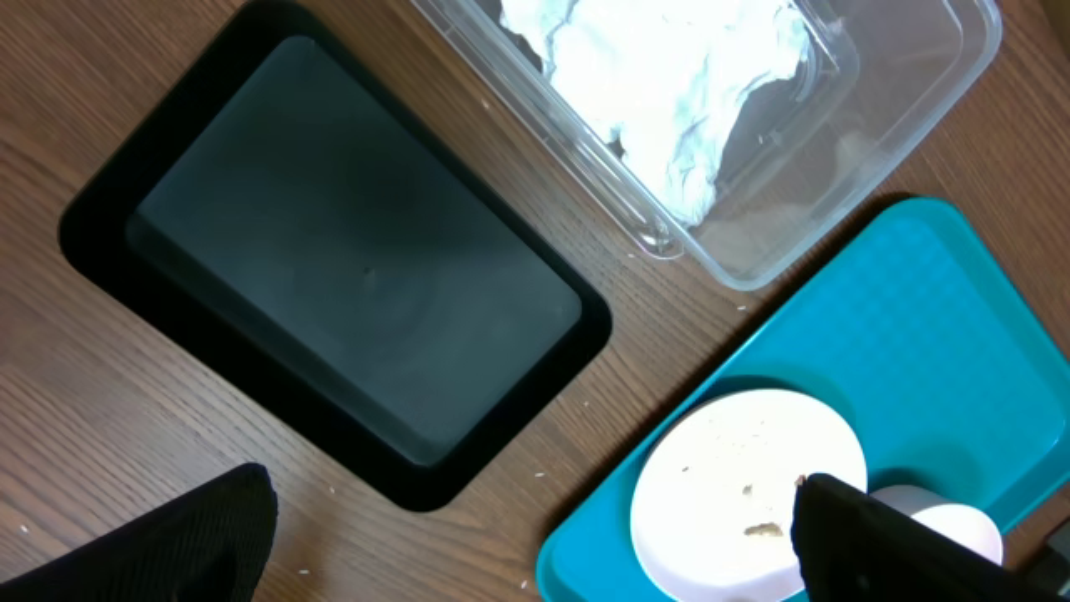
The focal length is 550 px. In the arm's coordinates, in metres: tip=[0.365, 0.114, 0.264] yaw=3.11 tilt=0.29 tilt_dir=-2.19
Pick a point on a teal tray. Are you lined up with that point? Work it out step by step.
Teal tray: pixel (908, 340)
Going straight down, the gripper lands at: (470, 265)
Gap right in the picture ≈ 0.334 m
Gap up in the picture ≈ -0.060 m
Picture right, in the arm's axes = (cos(yaw), sin(yaw)) = (cos(3.11), sin(3.11)) = (-1.000, 0.032)
Picture up, in the arm's axes = (-sin(yaw), cos(yaw)) = (-0.032, -1.000)
Move = gap right × picture right + gap up × picture up = 0.334 × (-1.000, 0.032) + (-0.060) × (-0.032, -1.000) = (-0.332, 0.071) m
Target = tip + move = (0.365, 0.114) + (-0.332, 0.071) = (0.033, 0.185) m
Distance to move = √((-0.332)² + 0.071²) = 0.340 m
Lined up (within 0.02 m)? 0.340 ≥ 0.02, so no
